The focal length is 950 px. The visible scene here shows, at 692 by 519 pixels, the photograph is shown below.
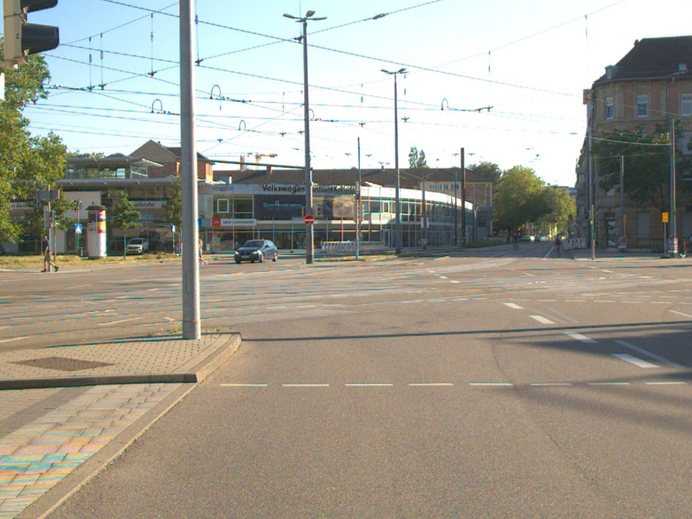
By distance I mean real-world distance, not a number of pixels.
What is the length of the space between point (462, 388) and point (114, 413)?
12.4ft

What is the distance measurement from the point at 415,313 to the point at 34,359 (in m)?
9.43

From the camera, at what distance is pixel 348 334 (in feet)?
51.3

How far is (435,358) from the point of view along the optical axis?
41.8 ft

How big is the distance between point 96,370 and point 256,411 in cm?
277

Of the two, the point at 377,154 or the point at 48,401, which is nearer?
the point at 48,401

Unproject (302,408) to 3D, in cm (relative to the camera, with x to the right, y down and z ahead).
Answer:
(-41, 132, 881)

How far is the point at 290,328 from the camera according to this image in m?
16.3

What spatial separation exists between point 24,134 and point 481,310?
58740mm

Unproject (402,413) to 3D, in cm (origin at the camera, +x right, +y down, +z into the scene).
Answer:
(52, 133, 864)

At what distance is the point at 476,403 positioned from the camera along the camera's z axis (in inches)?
363

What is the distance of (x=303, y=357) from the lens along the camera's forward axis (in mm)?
12746

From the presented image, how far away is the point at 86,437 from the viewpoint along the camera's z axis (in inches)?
290

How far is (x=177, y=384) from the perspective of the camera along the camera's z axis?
1004 centimetres

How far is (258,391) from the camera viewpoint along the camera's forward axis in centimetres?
979

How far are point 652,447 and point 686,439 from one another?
45 centimetres

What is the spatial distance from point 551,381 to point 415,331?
5421 millimetres

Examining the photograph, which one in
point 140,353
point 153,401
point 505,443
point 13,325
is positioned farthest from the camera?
point 13,325

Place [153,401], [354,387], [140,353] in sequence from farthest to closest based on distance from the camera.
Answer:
[140,353]
[354,387]
[153,401]

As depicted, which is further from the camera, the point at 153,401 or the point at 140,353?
the point at 140,353

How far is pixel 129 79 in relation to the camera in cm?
2451

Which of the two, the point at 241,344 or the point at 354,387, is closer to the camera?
the point at 354,387

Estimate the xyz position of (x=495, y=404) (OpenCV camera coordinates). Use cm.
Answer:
(145, 134, 918)
